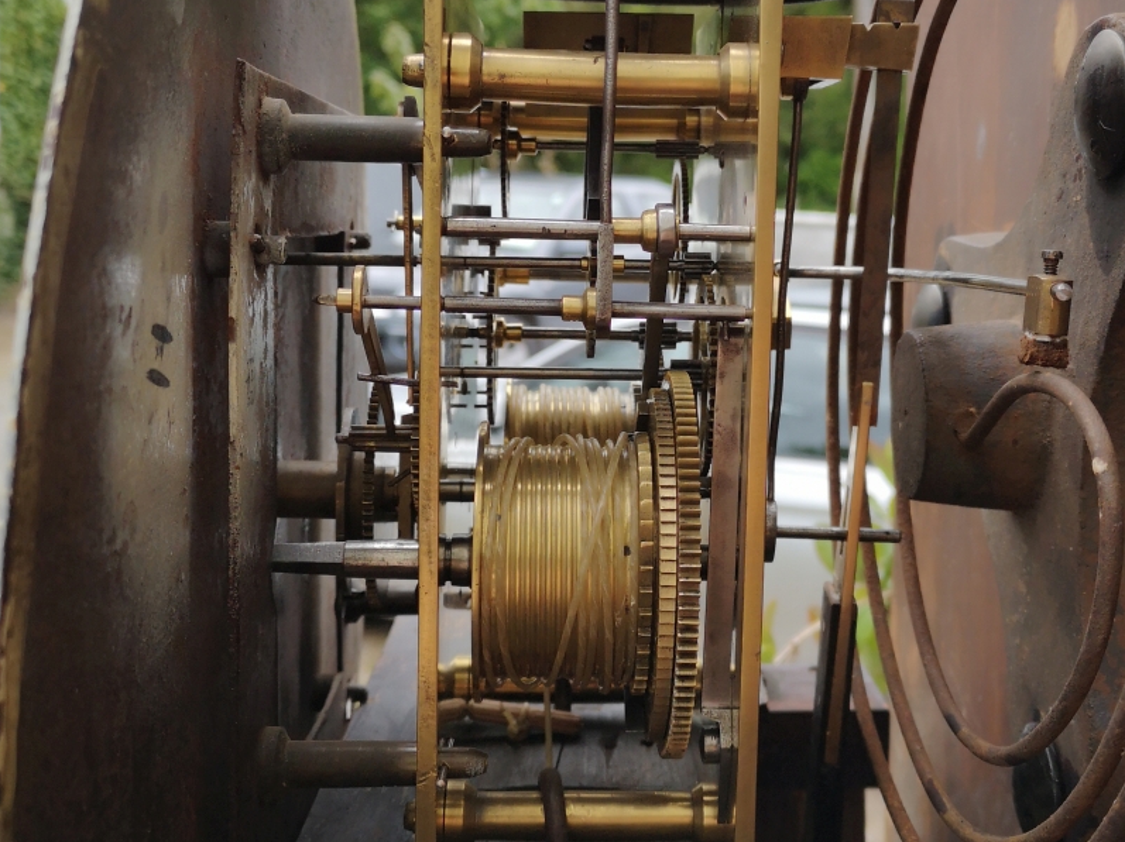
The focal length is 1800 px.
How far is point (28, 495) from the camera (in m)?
0.289
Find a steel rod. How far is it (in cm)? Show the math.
Pixel: (784, 289)
Edge pixels: (769, 497), (799, 86)
Size in pixels = √((799 − 769)² + (497 − 86)²) = 412 px
Physical size ≈ 9.7 cm
Distance from the camera = focal length × physical size ÷ size in pixels = 1800 × 9.7 ÷ 412 = 42.4 cm
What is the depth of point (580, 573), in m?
0.390
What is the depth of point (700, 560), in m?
0.404
